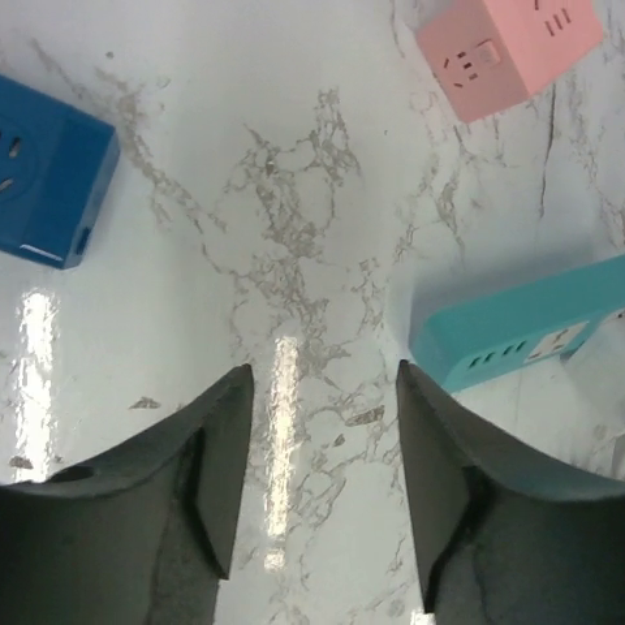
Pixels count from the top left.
### If the picture were gradually cropped from its left side, which of the socket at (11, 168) or the pink adapter would survive longer?
The pink adapter

### Which of the gripper's sides, left or right, faces away from the teal power strip from the wrist camera's view?
Left

### Which way do you tap the pink adapter, right or left in this view, to open the gap between it and the socket?
Right

### Were the teal power strip dragged directly away from the gripper, would it drift right or left in this view?
Right

### Counting pixel rows from the top of the image, which of the socket or the teal power strip has the higher row index?
The teal power strip

### If the robot collected items in top-down order as shown in the photo, which of the socket or the pink adapter would be collected later?
The socket

